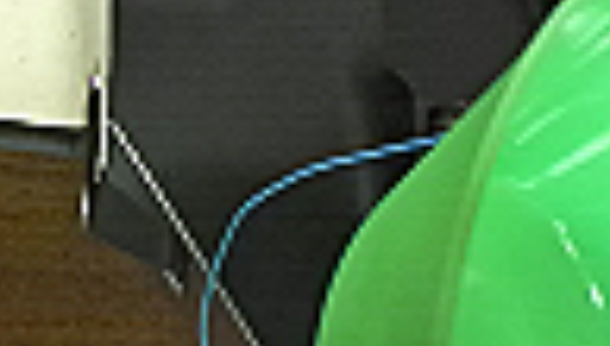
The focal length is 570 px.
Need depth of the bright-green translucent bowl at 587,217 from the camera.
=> 202 millimetres
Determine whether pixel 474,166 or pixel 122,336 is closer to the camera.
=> pixel 474,166
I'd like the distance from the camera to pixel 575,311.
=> 200 millimetres
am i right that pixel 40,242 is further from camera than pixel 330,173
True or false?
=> true
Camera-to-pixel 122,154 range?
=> 393 millimetres
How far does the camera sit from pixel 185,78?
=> 417 millimetres
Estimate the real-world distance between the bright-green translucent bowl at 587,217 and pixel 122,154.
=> 294 millimetres
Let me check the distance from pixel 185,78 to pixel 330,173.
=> 128 millimetres
